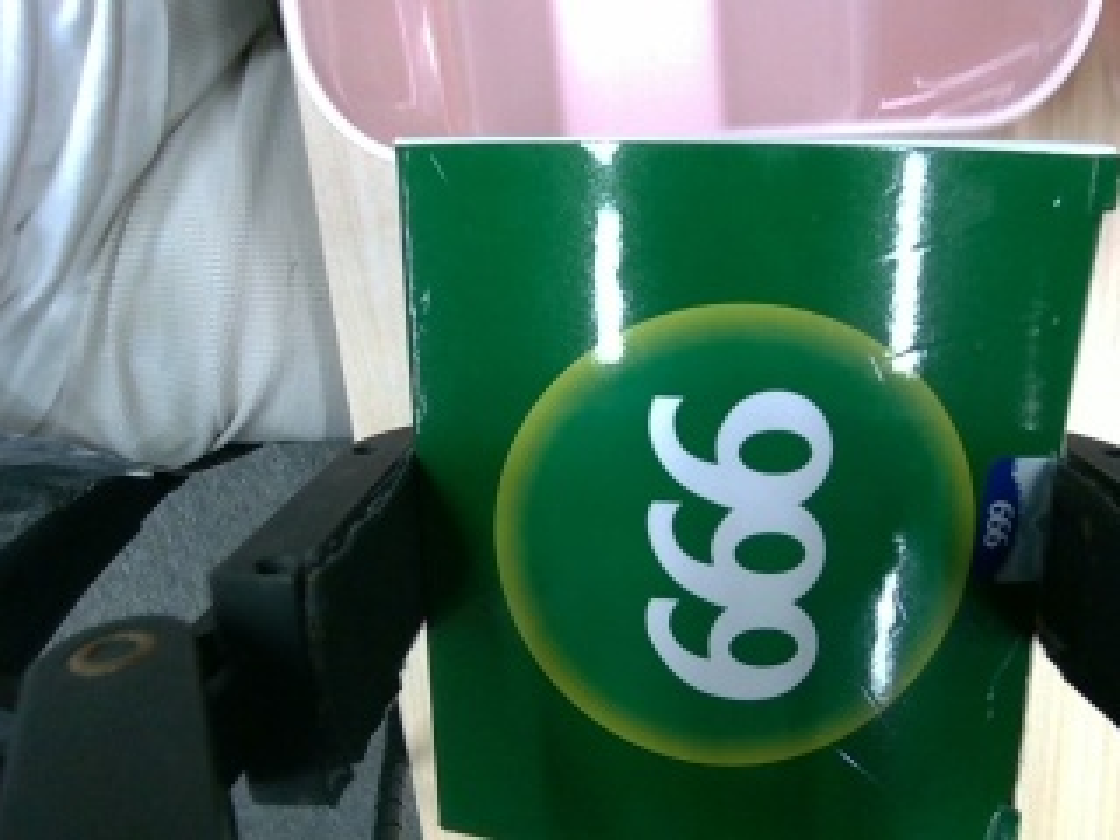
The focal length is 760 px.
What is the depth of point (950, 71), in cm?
27.2
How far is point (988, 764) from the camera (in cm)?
9.2
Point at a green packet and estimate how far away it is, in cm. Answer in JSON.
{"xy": [747, 330], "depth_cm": 7.9}
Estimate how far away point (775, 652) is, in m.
0.086
